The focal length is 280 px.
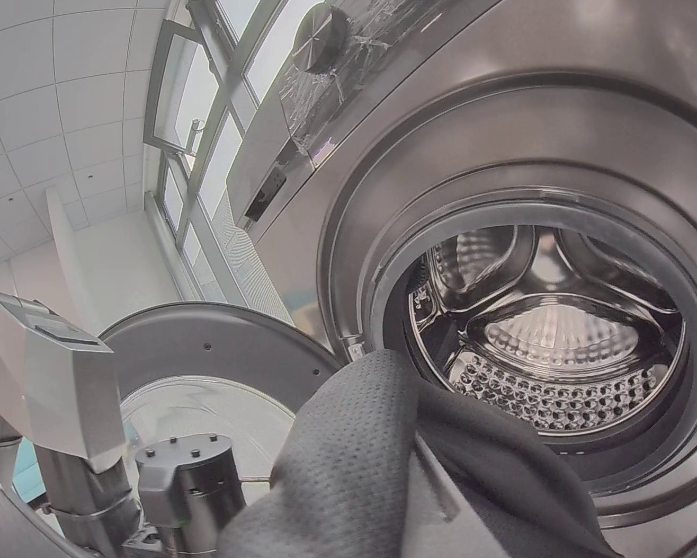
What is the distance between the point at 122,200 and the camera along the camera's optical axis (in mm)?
3074

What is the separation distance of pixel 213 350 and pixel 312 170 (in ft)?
0.725

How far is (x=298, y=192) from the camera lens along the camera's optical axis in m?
0.278

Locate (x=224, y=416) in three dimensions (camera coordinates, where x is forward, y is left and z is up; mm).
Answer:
(272, 138, -151)

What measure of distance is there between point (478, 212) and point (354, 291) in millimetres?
165

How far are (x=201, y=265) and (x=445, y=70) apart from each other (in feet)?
11.268

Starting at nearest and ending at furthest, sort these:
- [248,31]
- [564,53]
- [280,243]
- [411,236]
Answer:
[564,53]
[411,236]
[280,243]
[248,31]

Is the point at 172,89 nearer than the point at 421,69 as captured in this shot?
No

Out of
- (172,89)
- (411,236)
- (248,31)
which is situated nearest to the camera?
(411,236)

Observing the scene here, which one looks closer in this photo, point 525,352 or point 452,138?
point 452,138

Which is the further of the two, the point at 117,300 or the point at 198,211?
the point at 117,300

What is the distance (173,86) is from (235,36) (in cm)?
97.7

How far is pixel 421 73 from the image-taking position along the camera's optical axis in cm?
14.6

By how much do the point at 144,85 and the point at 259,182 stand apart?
2792 millimetres

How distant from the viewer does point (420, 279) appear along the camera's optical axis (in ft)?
0.971

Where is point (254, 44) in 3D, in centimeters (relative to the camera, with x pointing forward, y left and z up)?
(122.3, 56.0, 131.5)

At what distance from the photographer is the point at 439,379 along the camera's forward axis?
354mm

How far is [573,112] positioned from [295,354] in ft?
1.070

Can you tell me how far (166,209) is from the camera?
11.101ft

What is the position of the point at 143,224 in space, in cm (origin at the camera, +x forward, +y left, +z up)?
(338.7, 293.0, 74.5)

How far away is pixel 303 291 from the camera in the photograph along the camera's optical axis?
358mm

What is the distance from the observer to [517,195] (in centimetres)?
14.5

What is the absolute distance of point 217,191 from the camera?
2.151 m
